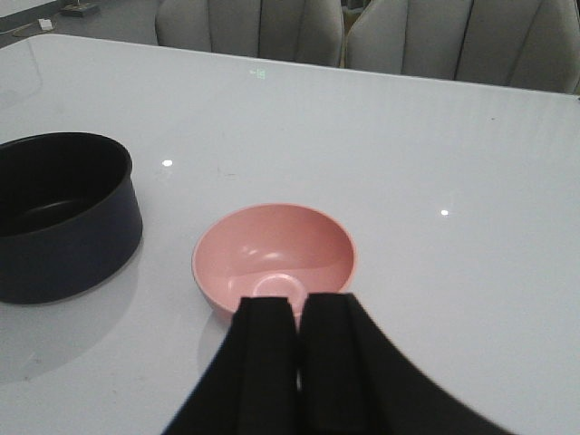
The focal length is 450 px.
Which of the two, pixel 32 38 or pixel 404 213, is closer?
pixel 404 213

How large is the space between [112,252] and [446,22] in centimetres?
92.5

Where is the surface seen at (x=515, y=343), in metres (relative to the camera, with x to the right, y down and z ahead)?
(0.182, 0.109, 0.361)

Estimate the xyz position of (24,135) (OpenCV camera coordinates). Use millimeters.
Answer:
(-382, -104, 653)

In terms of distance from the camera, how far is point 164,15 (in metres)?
1.122

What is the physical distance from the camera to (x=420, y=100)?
2.403 feet

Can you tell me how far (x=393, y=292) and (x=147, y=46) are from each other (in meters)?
0.806

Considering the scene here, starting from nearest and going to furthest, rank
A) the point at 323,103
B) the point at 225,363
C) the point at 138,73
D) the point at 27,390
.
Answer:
the point at 225,363 → the point at 27,390 → the point at 323,103 → the point at 138,73

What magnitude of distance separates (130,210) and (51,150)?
0.133 meters

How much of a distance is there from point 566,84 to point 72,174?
888mm

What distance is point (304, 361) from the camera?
3.61 inches

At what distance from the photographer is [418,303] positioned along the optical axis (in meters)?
0.394

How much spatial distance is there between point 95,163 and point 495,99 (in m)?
0.612

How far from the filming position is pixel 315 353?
89 millimetres

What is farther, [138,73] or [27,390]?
[138,73]

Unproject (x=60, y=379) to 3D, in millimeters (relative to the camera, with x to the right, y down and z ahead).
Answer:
(-171, 130, 339)

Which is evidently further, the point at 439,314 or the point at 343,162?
the point at 343,162

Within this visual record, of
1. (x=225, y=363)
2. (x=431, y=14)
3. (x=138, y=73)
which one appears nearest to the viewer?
(x=225, y=363)

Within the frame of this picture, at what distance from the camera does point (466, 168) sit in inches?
22.42

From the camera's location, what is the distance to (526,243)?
45.7 centimetres

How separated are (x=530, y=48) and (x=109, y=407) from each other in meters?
0.991

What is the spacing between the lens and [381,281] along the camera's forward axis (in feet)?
1.363

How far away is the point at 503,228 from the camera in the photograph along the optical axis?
47.4cm
